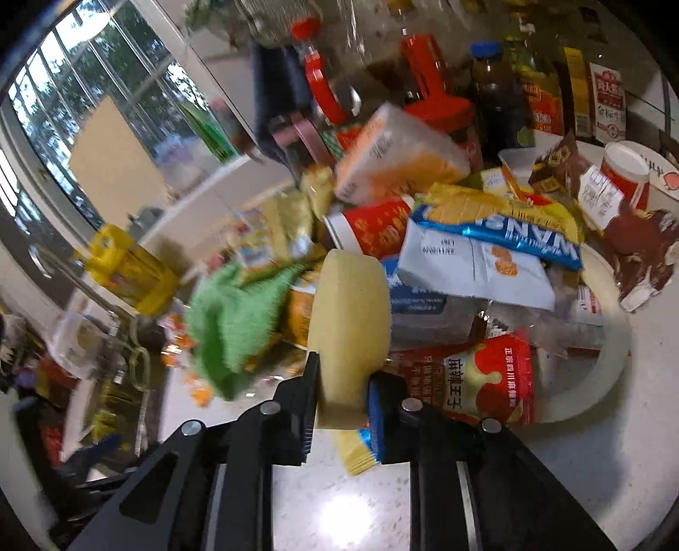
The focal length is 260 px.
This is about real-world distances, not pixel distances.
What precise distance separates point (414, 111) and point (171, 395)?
18.09 inches

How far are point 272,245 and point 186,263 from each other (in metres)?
0.385

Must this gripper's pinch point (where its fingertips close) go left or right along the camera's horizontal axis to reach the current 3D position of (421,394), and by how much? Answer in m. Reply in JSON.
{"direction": "right", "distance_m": 0.046}

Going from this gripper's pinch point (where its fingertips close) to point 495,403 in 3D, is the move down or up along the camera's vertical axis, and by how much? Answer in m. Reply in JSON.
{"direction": "down", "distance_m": 0.024}

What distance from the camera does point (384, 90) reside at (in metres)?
0.216

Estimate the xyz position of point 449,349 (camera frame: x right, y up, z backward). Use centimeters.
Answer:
(6.7, -3.5, -15.1)

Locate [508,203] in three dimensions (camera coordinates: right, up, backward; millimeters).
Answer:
(130, 71, -165)

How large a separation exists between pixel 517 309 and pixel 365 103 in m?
0.233

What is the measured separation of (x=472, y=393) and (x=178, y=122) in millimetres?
824

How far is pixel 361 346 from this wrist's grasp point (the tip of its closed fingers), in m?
0.035

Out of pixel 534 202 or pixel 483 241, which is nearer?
pixel 483 241

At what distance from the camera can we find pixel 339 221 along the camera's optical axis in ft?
0.702

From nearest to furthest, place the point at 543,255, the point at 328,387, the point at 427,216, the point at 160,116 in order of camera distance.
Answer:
the point at 328,387 → the point at 543,255 → the point at 427,216 → the point at 160,116

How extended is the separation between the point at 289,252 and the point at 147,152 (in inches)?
21.52

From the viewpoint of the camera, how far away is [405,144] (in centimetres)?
17.4

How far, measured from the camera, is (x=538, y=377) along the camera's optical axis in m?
0.131

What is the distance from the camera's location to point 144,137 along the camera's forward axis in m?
0.484

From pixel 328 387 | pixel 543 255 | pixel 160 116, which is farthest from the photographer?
pixel 160 116

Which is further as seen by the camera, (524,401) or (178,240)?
(178,240)

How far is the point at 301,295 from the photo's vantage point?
0.708ft

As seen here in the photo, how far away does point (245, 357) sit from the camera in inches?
8.35

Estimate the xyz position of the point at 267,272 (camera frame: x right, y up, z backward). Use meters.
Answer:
(-0.068, 0.019, -0.228)

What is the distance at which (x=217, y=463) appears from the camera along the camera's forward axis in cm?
6.1

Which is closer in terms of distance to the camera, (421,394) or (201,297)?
(421,394)

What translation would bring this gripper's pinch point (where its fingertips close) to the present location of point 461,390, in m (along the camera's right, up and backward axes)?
(0.067, -0.019, -0.002)

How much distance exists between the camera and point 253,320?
0.212 m

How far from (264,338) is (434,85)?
32.2 centimetres
